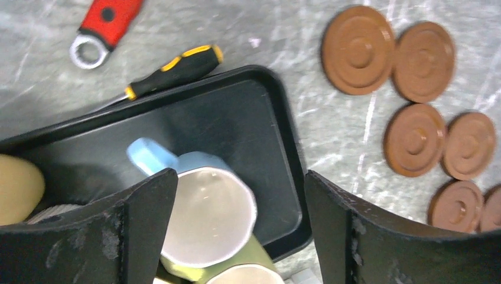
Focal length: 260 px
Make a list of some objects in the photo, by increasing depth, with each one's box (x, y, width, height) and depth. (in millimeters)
yellow mug: [0, 154, 45, 72]; 223 mm
blue mug: [127, 138, 130, 138]; 243 mm
red black tool: [70, 0, 74, 69]; 243 mm
black yellow screwdriver: [93, 45, 130, 67]; 259 mm
black tray: [0, 66, 312, 195]; 307 mm
brown round coaster: [321, 6, 74, 89]; 327 mm
brown round coaster: [393, 22, 62, 81]; 359 mm
brown round coaster: [384, 104, 62, 73]; 376 mm
brown round coaster: [443, 112, 53, 68]; 409 mm
brown round coaster: [428, 181, 56, 52]; 422 mm

